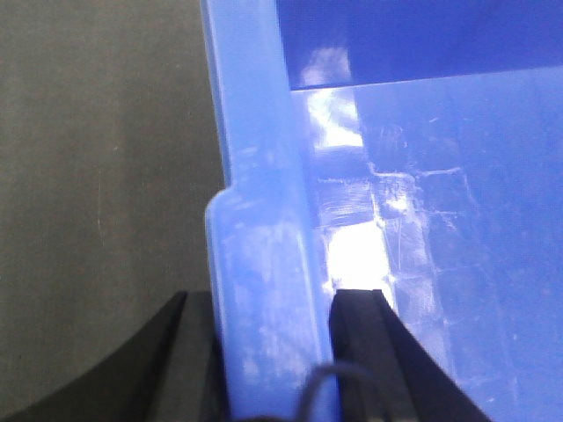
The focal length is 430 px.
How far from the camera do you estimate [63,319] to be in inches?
16.81

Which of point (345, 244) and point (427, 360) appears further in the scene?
point (345, 244)

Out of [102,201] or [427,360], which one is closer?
[427,360]

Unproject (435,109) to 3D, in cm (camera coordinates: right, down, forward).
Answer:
(10.9, -5.5, 29.2)

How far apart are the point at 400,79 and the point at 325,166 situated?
7.8cm

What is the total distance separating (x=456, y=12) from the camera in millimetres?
232

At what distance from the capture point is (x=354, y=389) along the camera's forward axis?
0.077 m

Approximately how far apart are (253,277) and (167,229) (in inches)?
15.82

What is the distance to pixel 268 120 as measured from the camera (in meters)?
0.100

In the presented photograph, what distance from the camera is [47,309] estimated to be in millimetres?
428

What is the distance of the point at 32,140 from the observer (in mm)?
501

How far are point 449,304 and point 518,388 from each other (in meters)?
0.060

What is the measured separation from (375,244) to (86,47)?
0.470 metres

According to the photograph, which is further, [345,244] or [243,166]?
[345,244]

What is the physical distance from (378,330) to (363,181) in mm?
198

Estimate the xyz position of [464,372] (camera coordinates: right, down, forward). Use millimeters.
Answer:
(112, 105, 256)

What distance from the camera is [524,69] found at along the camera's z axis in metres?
0.294

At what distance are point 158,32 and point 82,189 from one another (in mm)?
235

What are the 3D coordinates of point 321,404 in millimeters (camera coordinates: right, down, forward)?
(10, 41, 84)

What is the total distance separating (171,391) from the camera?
0.076 meters

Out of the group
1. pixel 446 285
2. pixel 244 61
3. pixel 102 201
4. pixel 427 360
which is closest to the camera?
pixel 427 360

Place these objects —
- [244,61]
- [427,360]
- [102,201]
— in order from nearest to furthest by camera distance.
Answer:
[427,360] < [244,61] < [102,201]

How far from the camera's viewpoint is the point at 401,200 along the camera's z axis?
0.276 meters
